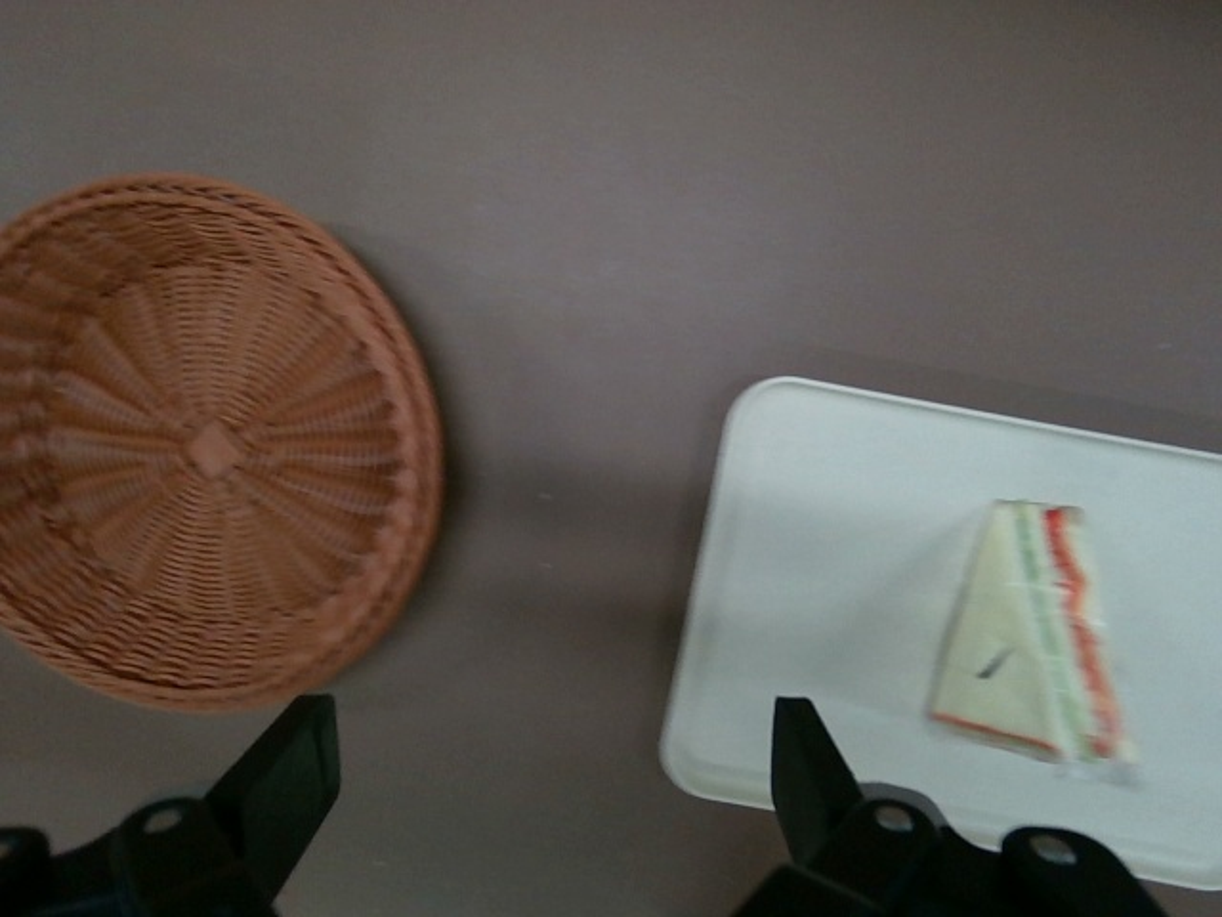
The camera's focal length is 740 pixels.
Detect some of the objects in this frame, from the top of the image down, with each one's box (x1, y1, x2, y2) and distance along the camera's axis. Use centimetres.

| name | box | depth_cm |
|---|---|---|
| brown wicker basket | [0, 174, 441, 711] | 43.6 |
| white plastic tray | [663, 378, 1222, 888] | 44.2 |

